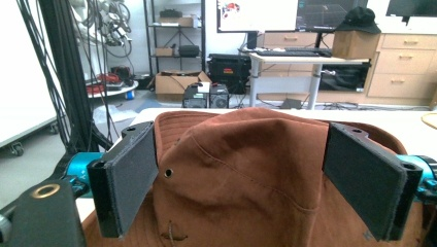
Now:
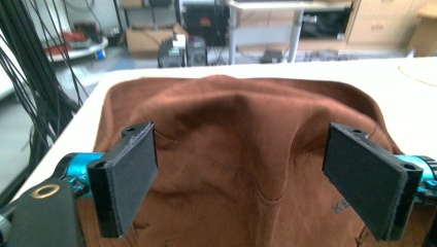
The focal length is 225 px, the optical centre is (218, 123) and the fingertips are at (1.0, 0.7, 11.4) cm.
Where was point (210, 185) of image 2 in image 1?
[249, 200]
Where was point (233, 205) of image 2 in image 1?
[268, 221]
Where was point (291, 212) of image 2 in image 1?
[322, 232]
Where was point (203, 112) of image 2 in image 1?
[246, 134]
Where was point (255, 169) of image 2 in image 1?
[290, 185]
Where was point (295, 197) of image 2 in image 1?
[325, 218]
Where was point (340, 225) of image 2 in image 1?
out of view
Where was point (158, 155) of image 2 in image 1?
[201, 171]
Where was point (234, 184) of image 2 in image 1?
[270, 201]
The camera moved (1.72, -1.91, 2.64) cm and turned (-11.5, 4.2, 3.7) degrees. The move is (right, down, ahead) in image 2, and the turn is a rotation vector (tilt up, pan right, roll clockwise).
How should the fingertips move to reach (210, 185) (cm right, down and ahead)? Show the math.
In image 1: (249, 200)
Lens distortion: small
Without the rotation = (249, 200) rotated by (11.5, -4.2, -3.7) degrees = (234, 150)
Parallax in y = 150 − 185 = -35 px
Pixels from centre = 150 − 123 = 27 px
Depth = (focal length × move down − pixels from centre × move ahead) ÷ parallax = (225 × (-1.91) − 27 × 2.64) ÷ (-35) = (-429.75 − 71.28) ÷ (-35) = -501.03 ÷ (-35) = 14.3 cm
Right of the camera = (x − centre x) × depth ÷ focal length = (210 − 218) × 14.3 ÷ 225 = -0.5 cm
Down from the camera = (y − centre y) × depth ÷ focal length = (185 − 123) × 14.3 ÷ 225 = 3.9 cm
From the fingertips = (right, down, depth) − fingertips = (-0.5, 3.9, 14.3) − (1.0, 0.7, 11.4) = (-1.5, 3.2, 2.9) cm
Between the fingers? no
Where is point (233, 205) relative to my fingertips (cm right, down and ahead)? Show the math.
In image 1: (268, 221)
Lens distortion: small
Without the rotation = (268, 221) rotated by (11.5, -4.2, -3.7) degrees = (253, 167)
Parallax in y = 167 − 205 = -38 px
Pixels from centre = 167 − 123 = 44 px
Depth = (focal length × move down − pixels from centre × move ahead) ÷ parallax = (225 × (-1.91) − 44 × 2.64) ÷ (-38) = (-429.75 − 116.16) ÷ (-38) = -545.91 ÷ (-38) = 14.4 cm
Right of the camera = (x − centre x) × depth ÷ focal length = (233 − 218) × 14.4 ÷ 225 = 1.0 cm
Down from the camera = (y − centre y) × depth ÷ focal length = (205 − 123) × 14.4 ÷ 225 = 5.2 cm
From the fingertips = (right, down, depth) − fingertips = (1.0, 5.2, 14.4) − (1.0, 0.7, 11.4) = (0.0, 4.5, 3.0) cm
Between the fingers? no
